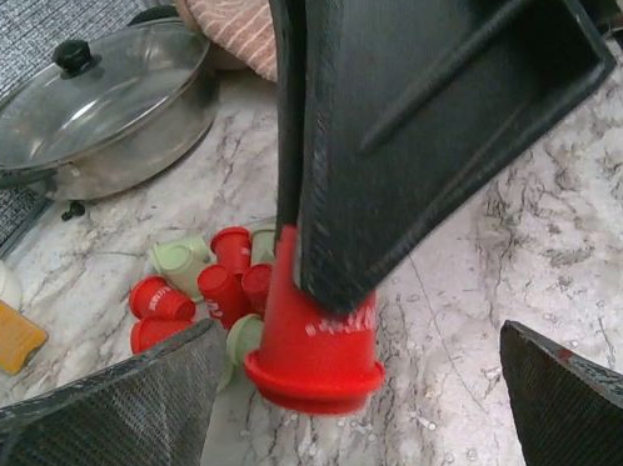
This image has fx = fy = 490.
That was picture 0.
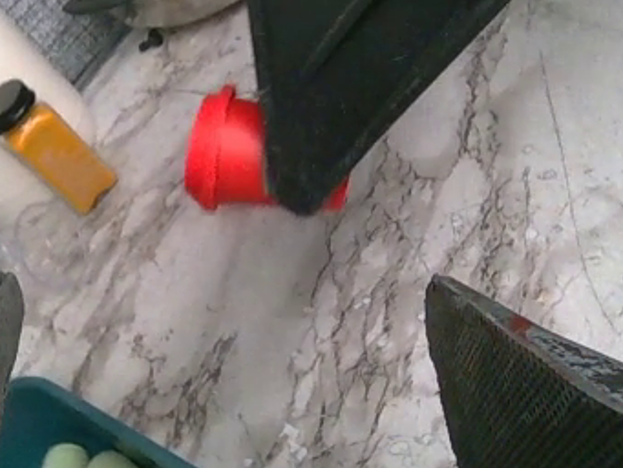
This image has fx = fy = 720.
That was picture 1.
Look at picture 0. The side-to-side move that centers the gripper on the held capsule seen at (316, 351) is 0.005 m to the left.
